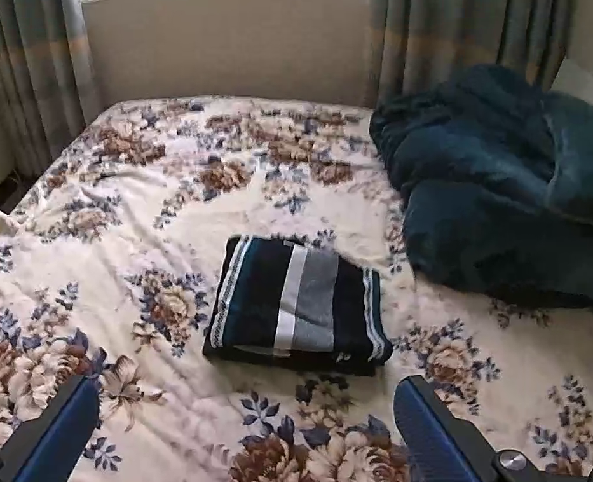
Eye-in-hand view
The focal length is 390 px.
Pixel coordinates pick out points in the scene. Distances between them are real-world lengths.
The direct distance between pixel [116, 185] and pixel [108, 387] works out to twenty-five inches.
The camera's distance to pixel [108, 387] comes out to twenty-three inches.
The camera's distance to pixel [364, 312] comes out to twenty-eight inches.
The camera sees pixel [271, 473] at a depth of twenty inches.
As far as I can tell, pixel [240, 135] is forty-nine inches from the camera.
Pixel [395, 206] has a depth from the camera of forty inches.
